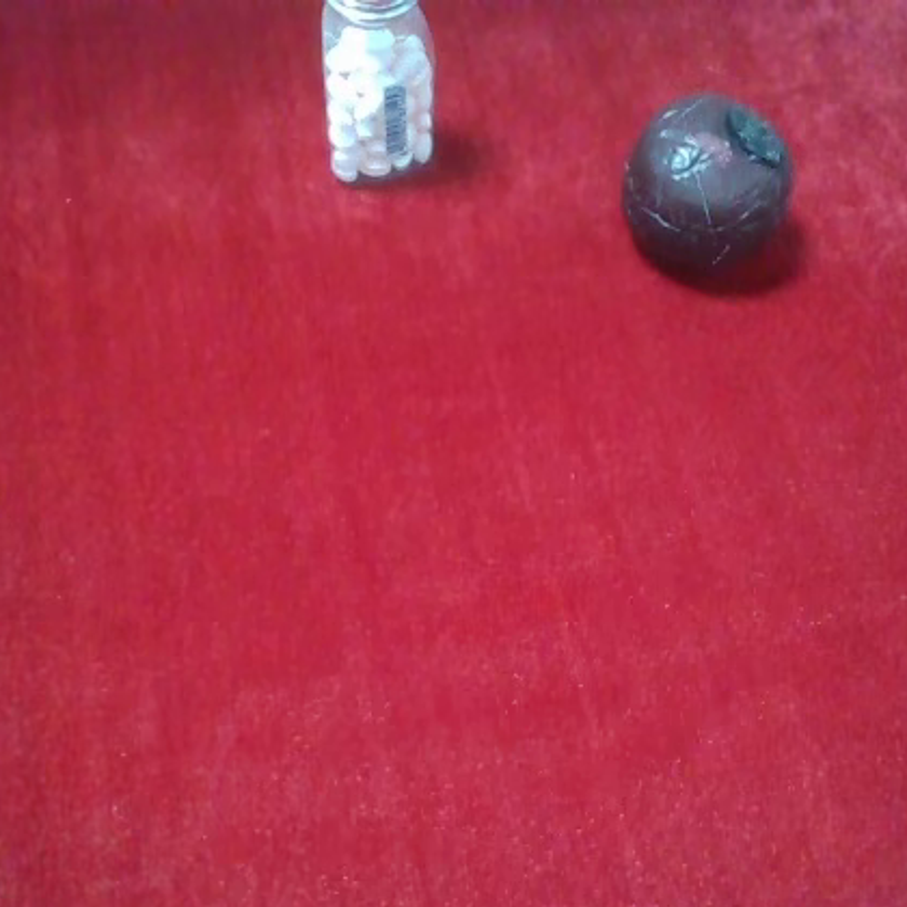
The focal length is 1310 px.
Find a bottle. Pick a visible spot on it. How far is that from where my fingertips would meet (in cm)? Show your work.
Where the fingertips would meet: pixel (507, 845), depth ≈ 12.4 cm
Bottle: pixel (376, 98), depth ≈ 47.0 cm
Ahead = object depth - fingertip depth = 47.0 - 12.4 = 34.6 cm
Right of the fingertips ≈ -3.7 cm
Down from the fingertips ≈ -18.3 cm
Total distance = √(ahead² + right² + down²) = √(34.6² + (-3.7)² + (-18.3)²) = 39.3 cm
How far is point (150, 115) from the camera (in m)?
0.514
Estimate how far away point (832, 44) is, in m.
0.559
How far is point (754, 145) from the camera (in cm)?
44.9
